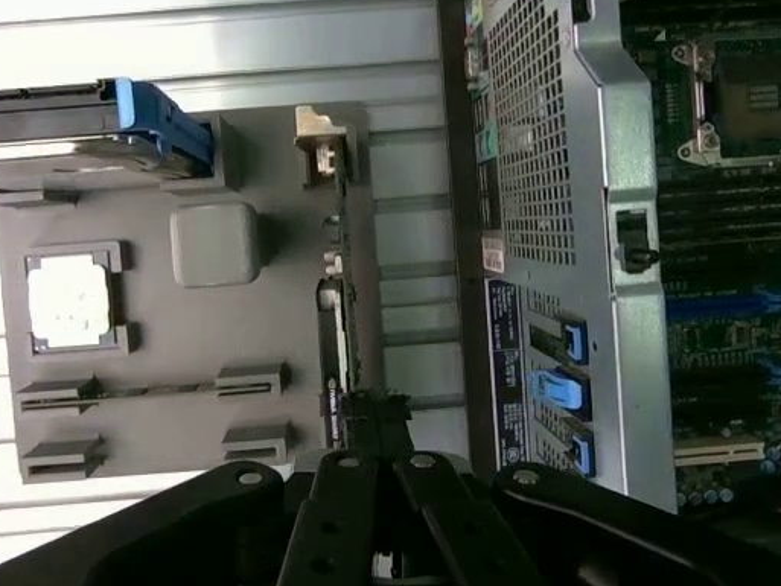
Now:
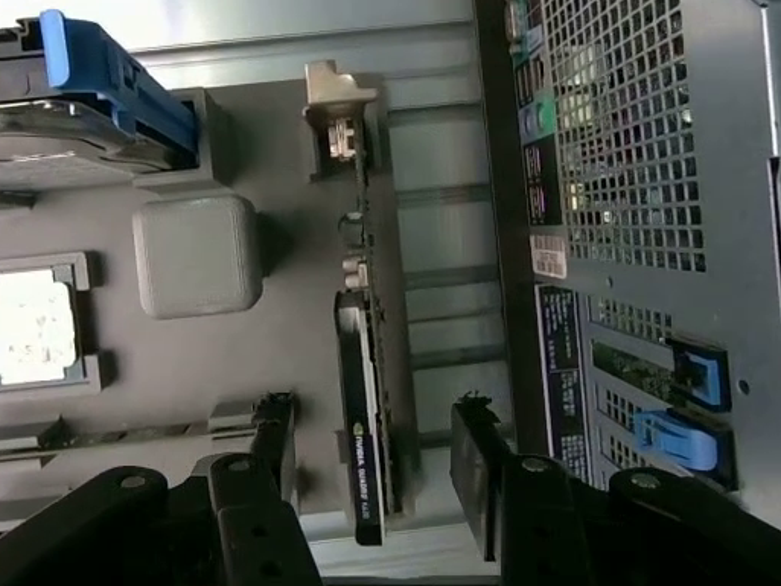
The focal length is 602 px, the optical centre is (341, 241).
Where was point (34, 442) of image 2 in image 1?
[74, 393]
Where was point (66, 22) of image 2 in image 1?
[133, 84]
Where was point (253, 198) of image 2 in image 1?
[256, 203]
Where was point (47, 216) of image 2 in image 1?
[89, 212]
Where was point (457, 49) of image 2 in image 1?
[428, 82]
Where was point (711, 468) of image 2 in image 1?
[578, 407]
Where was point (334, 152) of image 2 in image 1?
[319, 168]
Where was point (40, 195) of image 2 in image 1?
[83, 194]
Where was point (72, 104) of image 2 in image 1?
[131, 136]
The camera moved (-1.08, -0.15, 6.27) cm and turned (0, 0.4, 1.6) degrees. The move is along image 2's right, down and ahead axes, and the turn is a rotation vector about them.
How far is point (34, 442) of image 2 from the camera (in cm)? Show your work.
Match in image 1: (74, 393)
Lens distortion: small
Corrected for the turn = (74, 393) rotated by (0, -0.4, -1.6) degrees = (73, 401)
Parallax in y = 401 − 442 = -41 px
Pixels from centre = 401 − 241 = 160 px
Depth = (focal length × move down − pixels from centre × move ahead) ÷ parallax = (602 × (-0.15) − 160 × 6.27) ÷ (-41) = (-90.3 − 1003.2) ÷ (-41) = -1093.5 ÷ (-41) = 26.7 cm
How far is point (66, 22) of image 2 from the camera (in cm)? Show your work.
Match in image 1: (133, 84)
Lens distortion: small
Corrected for the turn = (133, 84) rotated by (0, -0.4, -1.6) degrees = (124, 90)
Parallax in y = 90 − 22 = 68 px
Pixels from centre = 90 − 241 = -151 px
Depth = (focal length × move down − pixels from centre × move ahead) ÷ parallax = (602 × (-0.15) − (-151) × 6.27) ÷ 68 = (-90.3 − (-946.77)) ÷ 68 = 856.47 ÷ 68 = 12.6 cm
